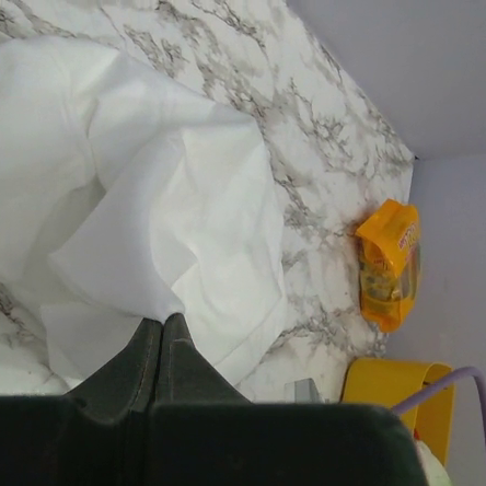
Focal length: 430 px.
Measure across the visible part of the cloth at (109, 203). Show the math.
True size ~ 23.1 cm
Edges: (34, 313), (188, 90)
Size in pixels = sqrt((188 - 34)**2 + (313 - 90)**2) = 271 px
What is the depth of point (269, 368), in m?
0.543
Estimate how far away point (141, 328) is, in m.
0.124
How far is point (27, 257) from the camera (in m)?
0.289
